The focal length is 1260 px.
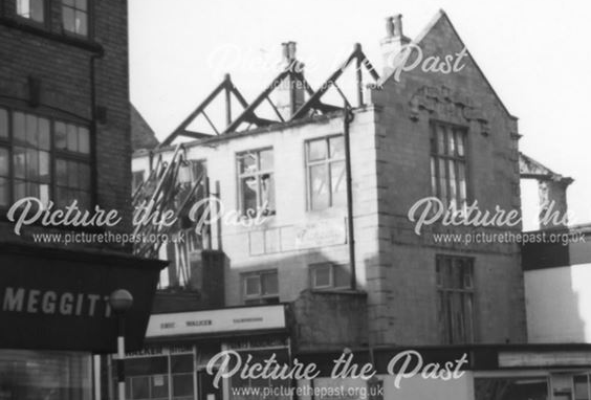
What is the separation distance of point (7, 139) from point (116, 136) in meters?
2.54

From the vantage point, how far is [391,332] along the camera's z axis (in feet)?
123

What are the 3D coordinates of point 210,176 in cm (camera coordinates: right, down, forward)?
(-285, -79, 4227)

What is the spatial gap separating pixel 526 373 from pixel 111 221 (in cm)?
1603

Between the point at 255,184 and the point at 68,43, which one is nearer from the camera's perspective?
the point at 68,43

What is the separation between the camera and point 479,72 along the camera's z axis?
139 ft

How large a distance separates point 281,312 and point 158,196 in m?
8.80

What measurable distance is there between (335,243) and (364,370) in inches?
239

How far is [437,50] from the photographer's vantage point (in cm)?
4083

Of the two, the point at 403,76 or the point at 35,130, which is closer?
the point at 35,130

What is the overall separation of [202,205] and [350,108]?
6212 millimetres

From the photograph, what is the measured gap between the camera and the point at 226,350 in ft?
116

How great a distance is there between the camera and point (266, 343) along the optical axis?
115ft

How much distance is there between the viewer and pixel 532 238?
141ft

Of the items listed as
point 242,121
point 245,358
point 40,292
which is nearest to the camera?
point 40,292

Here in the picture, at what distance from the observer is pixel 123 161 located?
22589mm

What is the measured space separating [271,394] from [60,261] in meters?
15.4

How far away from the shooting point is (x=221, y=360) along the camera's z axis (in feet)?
116

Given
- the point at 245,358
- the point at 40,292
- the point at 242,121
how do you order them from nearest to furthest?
the point at 40,292, the point at 245,358, the point at 242,121

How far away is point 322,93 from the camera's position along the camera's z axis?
4087 cm

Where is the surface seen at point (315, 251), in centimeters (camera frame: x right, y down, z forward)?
(64, 162, 3935)

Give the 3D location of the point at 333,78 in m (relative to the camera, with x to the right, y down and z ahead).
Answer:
(1.24, -3.95, 40.87)

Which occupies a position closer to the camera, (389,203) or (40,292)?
(40,292)
